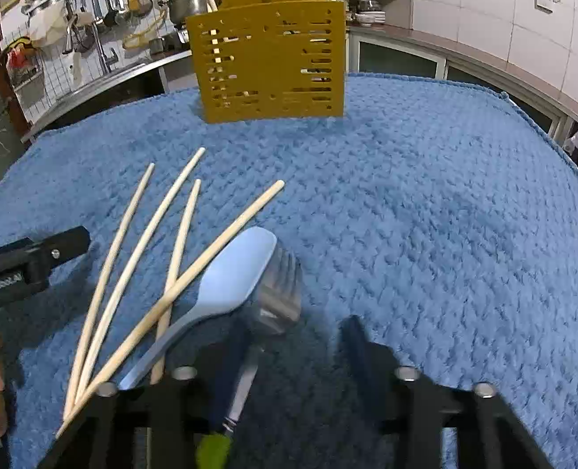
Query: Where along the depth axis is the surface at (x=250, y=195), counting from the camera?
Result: about 7.5 in
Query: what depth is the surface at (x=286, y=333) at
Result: about 4.8 in
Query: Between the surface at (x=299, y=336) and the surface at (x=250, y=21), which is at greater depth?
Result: the surface at (x=250, y=21)
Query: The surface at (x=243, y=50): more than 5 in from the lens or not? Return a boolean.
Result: true
